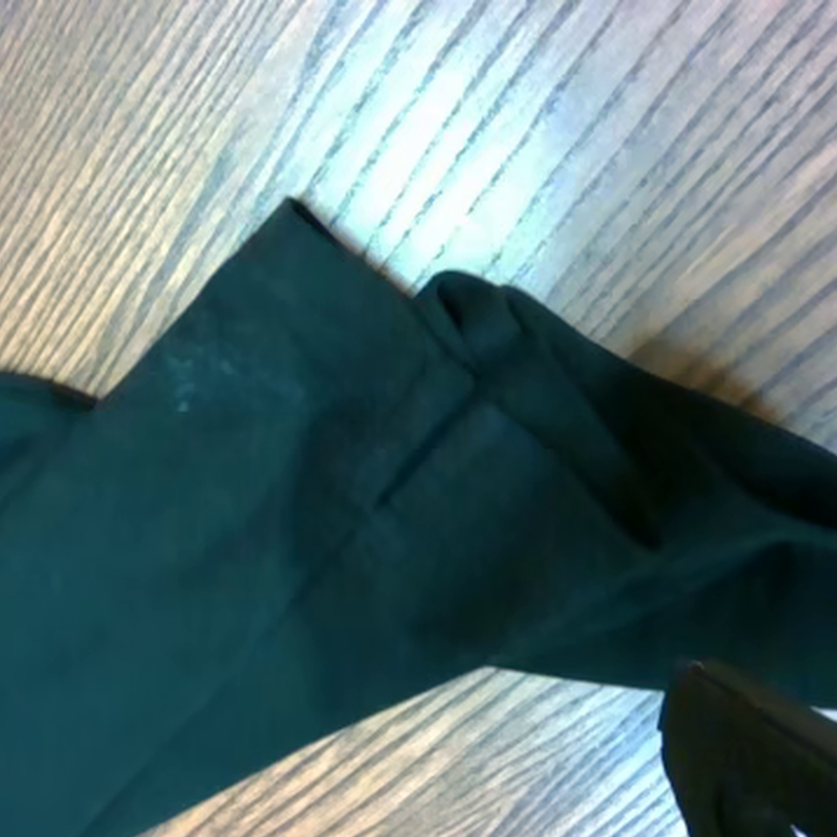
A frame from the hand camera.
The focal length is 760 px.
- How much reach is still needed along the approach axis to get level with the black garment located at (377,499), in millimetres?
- roughly 121 mm
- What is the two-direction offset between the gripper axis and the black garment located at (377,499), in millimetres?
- 20 mm right / 43 mm down
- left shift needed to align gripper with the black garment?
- no
